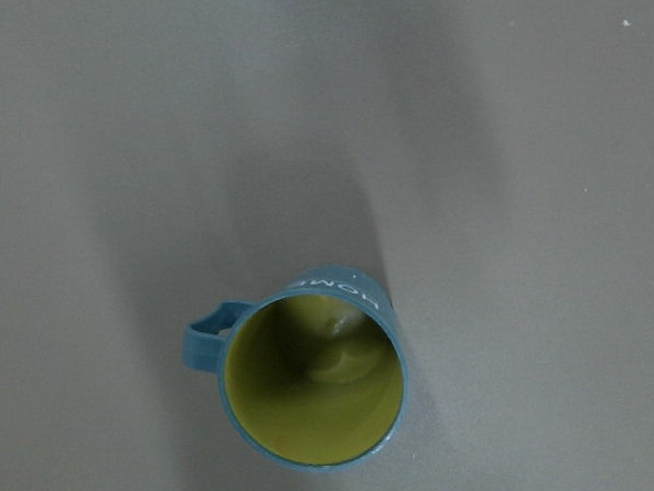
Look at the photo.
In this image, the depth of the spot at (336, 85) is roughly 0.302 metres.
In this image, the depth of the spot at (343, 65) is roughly 0.300 metres.
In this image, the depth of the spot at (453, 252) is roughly 0.305 metres.
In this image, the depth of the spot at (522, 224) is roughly 0.299 metres.
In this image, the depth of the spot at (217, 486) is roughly 0.337 metres.
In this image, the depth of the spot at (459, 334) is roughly 0.310 metres.
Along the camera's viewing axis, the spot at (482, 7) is 0.289 metres out.
